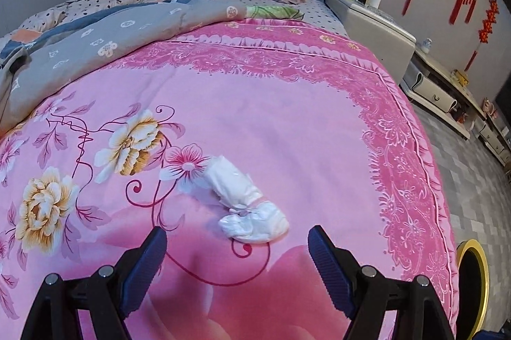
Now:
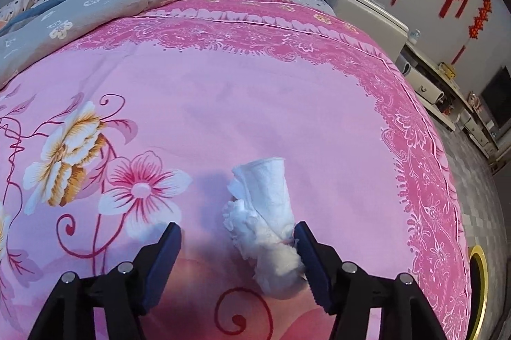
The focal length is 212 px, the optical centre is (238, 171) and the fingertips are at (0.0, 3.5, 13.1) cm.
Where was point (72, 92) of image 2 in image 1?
[129, 102]
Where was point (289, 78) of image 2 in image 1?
[290, 95]
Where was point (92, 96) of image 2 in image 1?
[149, 106]
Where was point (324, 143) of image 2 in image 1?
[312, 140]
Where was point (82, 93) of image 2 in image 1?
[139, 103]
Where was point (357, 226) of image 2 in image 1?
[333, 196]
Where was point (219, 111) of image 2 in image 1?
[239, 119]
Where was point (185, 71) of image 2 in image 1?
[215, 91]
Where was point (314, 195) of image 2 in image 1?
[301, 172]
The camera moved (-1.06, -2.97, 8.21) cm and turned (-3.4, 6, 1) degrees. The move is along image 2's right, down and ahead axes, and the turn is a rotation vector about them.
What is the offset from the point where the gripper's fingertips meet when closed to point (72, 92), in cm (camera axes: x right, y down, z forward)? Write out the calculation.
Same point in image 1: (129, 102)
Lens distortion: too large to triangulate
Estimated depth ≈ 16.1 cm
Right of the camera ≈ -17.8 cm
Down from the camera ≈ -8.5 cm
From the fingertips = (right, down, depth) - fingertips = (-17.8, -8.5, 16.1) - (0.0, 3.5, 13.1) = (-17.8, -12.0, 3.0) cm
Between the fingers? no
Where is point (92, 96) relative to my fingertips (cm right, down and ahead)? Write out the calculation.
Same point in image 1: (149, 106)
Lens distortion: too large to triangulate
Estimated depth ≈ 15.9 cm
Right of the camera ≈ -14.2 cm
Down from the camera ≈ -7.3 cm
From the fingertips = (right, down, depth) - fingertips = (-14.2, -7.3, 15.9) - (0.0, 3.5, 13.1) = (-14.2, -10.8, 2.8) cm
Between the fingers? no
